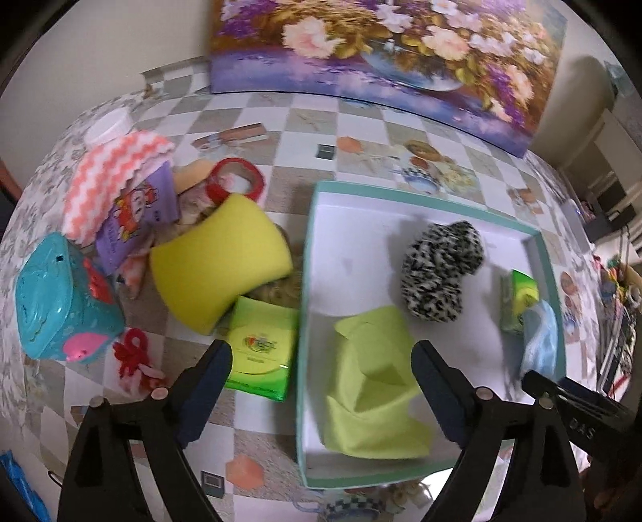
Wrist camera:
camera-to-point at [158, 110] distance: 28 cm
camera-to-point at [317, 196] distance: 20 cm
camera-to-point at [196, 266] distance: 15 cm
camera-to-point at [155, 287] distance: 18 cm
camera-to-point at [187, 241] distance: 16 cm
